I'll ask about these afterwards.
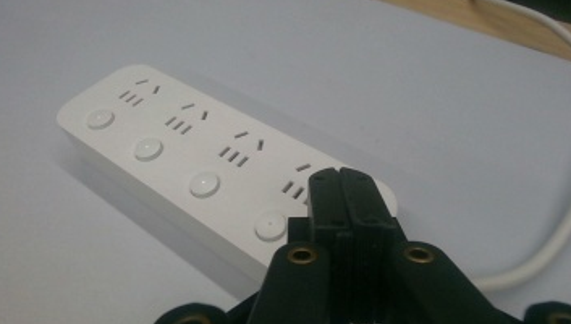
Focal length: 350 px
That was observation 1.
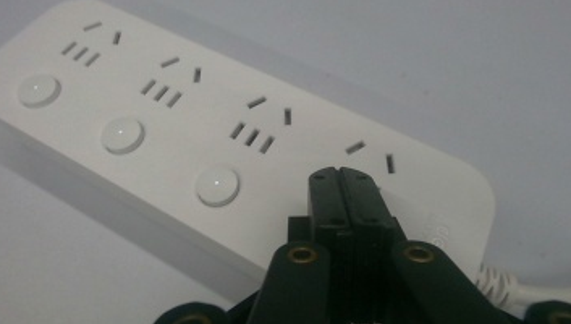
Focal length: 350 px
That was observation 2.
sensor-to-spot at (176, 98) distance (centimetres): 14.3
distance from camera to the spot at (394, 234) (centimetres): 7.6
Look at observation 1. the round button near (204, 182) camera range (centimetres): 18.0
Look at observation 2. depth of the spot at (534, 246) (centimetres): 14.1
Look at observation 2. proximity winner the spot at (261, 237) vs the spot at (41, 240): spot at (261, 237)
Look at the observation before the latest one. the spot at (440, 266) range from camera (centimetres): 6.6
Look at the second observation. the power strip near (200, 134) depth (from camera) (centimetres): 13.4
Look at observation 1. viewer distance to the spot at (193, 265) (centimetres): 18.8
